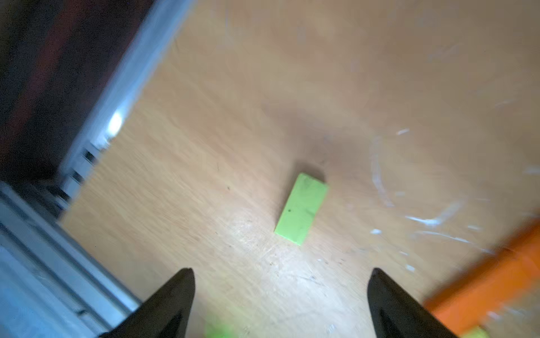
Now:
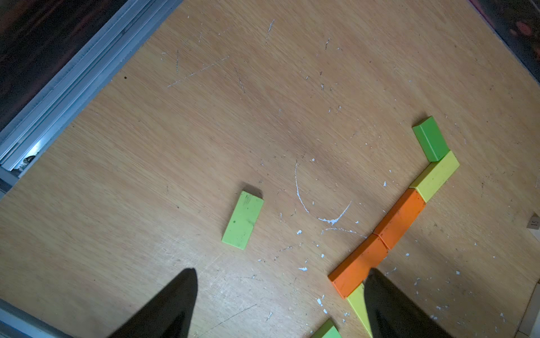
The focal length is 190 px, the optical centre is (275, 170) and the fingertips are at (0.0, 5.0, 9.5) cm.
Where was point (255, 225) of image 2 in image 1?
[315, 217]
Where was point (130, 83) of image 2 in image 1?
[182, 53]
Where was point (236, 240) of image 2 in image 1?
[291, 233]
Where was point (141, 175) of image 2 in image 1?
[193, 152]
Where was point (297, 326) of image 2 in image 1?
out of view
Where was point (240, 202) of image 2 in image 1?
[297, 187]
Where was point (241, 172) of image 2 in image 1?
[299, 148]
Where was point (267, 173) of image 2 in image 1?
[334, 150]
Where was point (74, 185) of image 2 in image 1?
[138, 160]
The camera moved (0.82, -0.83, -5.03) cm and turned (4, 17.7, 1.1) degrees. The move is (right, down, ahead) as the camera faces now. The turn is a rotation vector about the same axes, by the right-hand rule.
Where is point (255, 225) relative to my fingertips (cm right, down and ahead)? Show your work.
Same point in image 1: (315, 217)
Lens distortion: small
With the camera's turn undone = (315, 217) rotated by (-4, -17.7, -1.1) degrees = (257, 230)
Disparity in y = 230 − 225 = 5 px, too small to triangulate
Depth by eye ≈ 24.5 cm
Right of the camera ≈ -2.7 cm
Down from the camera ≈ 6.7 cm
Offset = (right, down, depth) − fingertips = (-2.7, 6.7, 24.5) − (0.0, 5.0, 9.5) = (-2.7, 1.7, 15.0) cm
Between the fingers? no
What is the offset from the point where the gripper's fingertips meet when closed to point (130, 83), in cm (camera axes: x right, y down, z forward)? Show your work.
Same point in image 1: (182, 53)
Lens distortion: small
With the camera's turn undone = (182, 53) rotated by (-4, -17.7, -1.1) degrees = (97, 48)
Disparity in y = 48 − 83 = -35 px
Pixels from centre = 48 − 170 = -122 px
Depth = (focal length × move down − pixels from centre × move ahead) / disparity = (190 × (-0.83) − (-122) × (-5.03)) / (-35) = (-157.7 − 613.66) / (-35) = -771.36 / (-35) = 22.0 cm
Right of the camera ≈ -17.0 cm
Down from the camera ≈ -9.6 cm
Offset = (right, down, depth) − fingertips = (-17.0, -9.6, 22.0) − (0.0, 5.0, 9.5) = (-17.0, -14.6, 12.5) cm
Between the fingers? no
